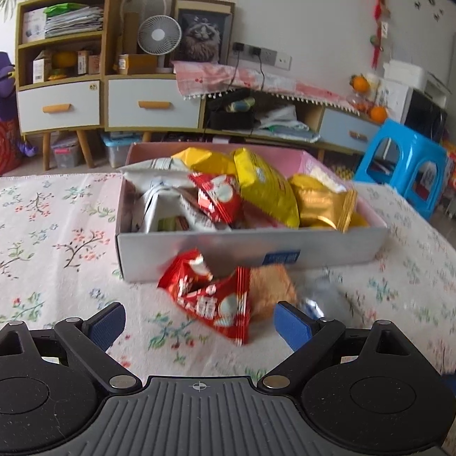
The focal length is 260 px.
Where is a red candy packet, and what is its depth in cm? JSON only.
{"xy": [218, 303], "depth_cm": 15.9}
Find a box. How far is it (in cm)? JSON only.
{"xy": [144, 254], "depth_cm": 17.9}
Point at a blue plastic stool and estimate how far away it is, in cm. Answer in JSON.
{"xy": [417, 149], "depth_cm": 72.9}
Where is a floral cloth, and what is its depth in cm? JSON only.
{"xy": [25, 249], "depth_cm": 21.0}
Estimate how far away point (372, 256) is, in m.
0.23
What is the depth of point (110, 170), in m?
1.06
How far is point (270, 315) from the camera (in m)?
0.17
